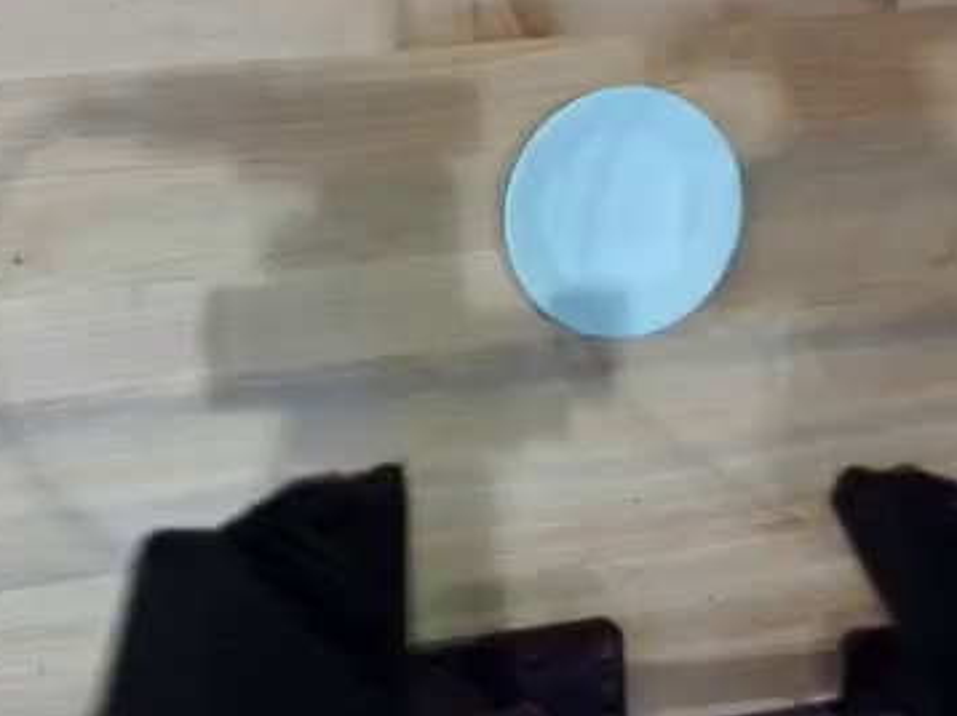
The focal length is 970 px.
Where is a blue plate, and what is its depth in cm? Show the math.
Pixel: (624, 209)
Edge pixels: (621, 86), (621, 337)
Size in the image = 337 - 86 = 251 px
True size ≈ 11.5 cm
Distance = focal length · true size / size in the image = 970 · 11.5 / 251 = 44.4 cm
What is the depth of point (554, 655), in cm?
50.3
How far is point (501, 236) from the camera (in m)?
0.458
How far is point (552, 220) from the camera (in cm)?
45.5
